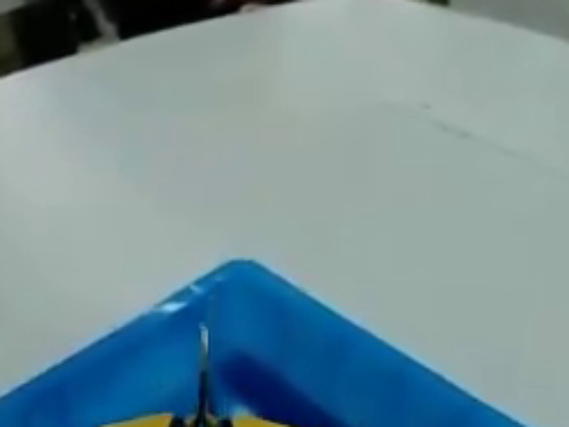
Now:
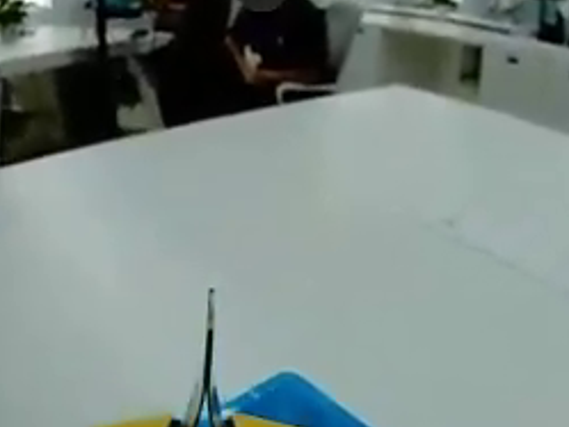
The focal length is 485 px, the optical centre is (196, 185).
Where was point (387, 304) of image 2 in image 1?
[367, 192]
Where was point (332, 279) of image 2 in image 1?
[300, 169]
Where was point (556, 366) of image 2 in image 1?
out of view
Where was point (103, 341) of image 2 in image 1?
[33, 256]
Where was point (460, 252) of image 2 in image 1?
[445, 137]
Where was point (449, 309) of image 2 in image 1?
[440, 195]
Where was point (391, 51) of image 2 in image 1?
out of view
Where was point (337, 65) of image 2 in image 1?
out of view
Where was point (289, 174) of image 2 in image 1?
[247, 72]
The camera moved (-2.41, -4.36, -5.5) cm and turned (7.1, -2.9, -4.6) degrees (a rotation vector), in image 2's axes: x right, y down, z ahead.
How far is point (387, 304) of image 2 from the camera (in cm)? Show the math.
Match in image 1: (367, 192)
Lens distortion: too large to triangulate
Depth ≈ 37.0 cm
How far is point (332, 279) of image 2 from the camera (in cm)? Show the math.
Match in image 1: (300, 169)
Lens distortion: too large to triangulate
Depth ≈ 40.9 cm
